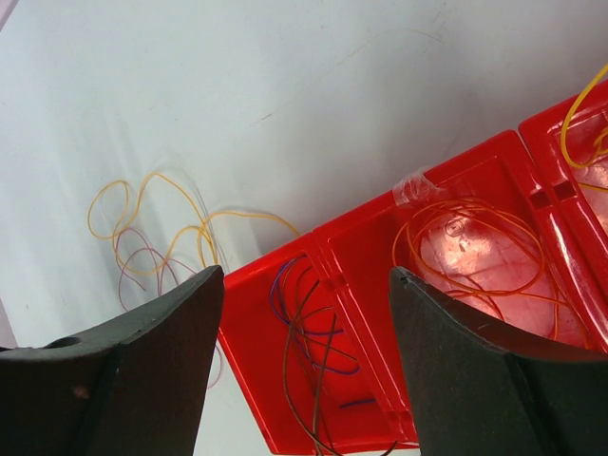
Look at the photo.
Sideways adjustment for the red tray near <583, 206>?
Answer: 0.119 m right
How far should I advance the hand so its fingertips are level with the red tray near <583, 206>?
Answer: around 0.026 m
